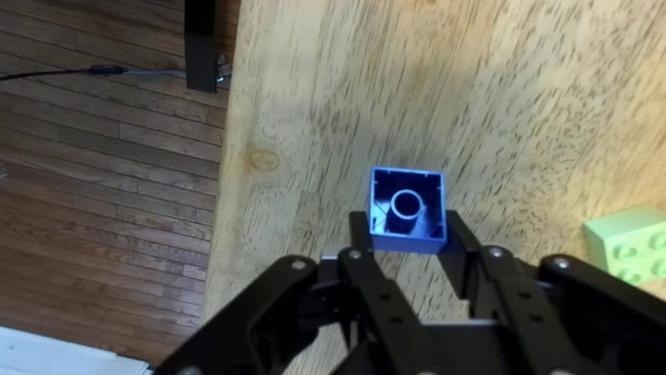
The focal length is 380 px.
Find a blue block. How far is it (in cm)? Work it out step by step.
Location: (408, 217)
Endpoints: (406, 251), (410, 169)
Size in the image = sqrt((410 - 406)**2 + (251 - 169)**2) = 82 px
Physical size ~ 3.4 cm
Depth = focal length * physical size / size in the image = 380 * 3.4 / 82 = 15.8 cm
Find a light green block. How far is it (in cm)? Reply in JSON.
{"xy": [625, 235], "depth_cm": 17.9}
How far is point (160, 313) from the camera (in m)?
1.517
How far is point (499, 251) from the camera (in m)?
0.127
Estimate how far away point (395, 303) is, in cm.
9.4
